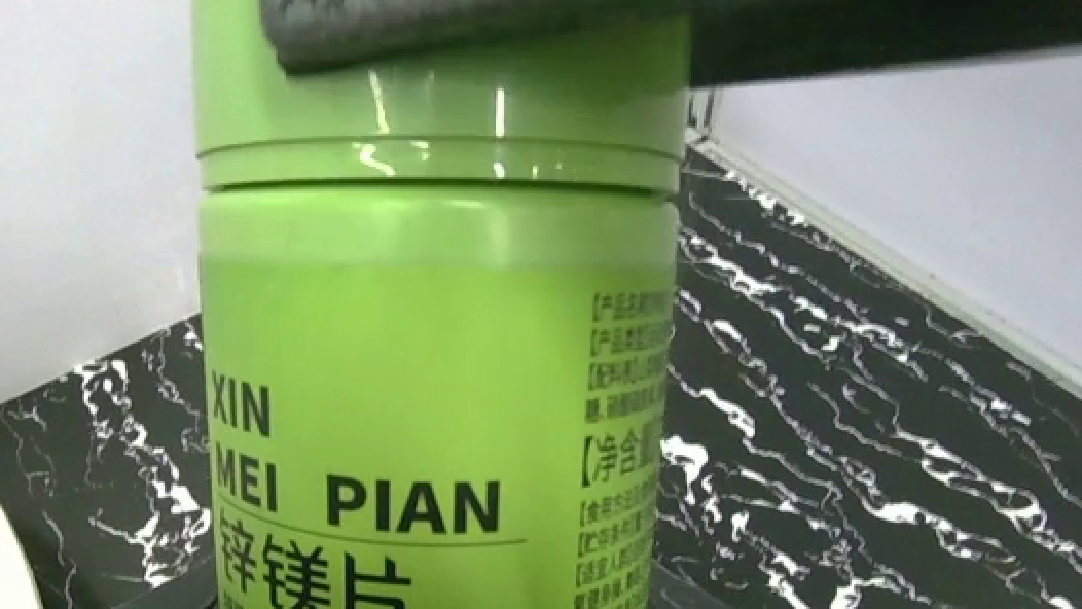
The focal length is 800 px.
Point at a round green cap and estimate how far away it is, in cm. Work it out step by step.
Location: (581, 108)
Opposite edges: (194, 70), (686, 70)
Apparent size = 686 - 194 = 492 px
Physical size ~ 4.4 cm
Depth = focal length * physical size / apparent size = 800 * 4.4 / 492 = 7.2 cm
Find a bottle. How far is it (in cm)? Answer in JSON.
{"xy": [439, 229], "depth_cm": 6.2}
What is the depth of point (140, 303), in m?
0.664
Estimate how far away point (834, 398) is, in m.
0.581
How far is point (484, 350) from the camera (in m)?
0.065
